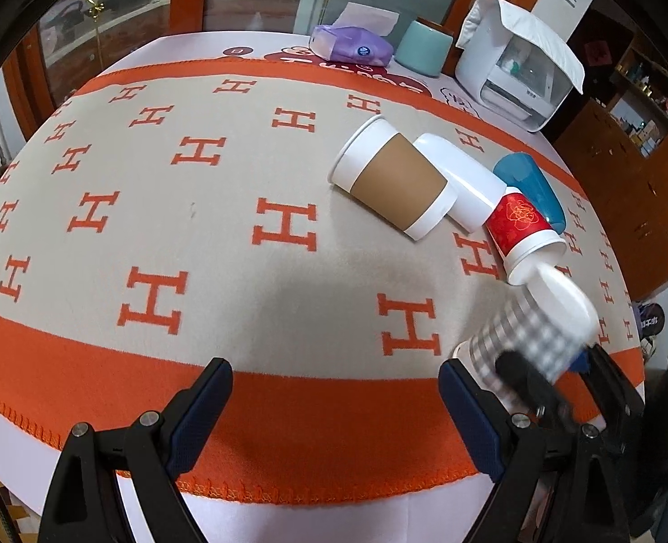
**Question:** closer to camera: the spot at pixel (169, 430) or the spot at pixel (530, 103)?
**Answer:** The spot at pixel (169, 430)

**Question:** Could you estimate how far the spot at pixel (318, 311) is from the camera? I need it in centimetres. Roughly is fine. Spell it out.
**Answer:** Seventeen centimetres

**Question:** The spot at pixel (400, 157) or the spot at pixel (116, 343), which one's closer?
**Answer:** The spot at pixel (116, 343)

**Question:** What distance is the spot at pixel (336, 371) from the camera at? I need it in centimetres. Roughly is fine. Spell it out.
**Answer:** Sixteen centimetres

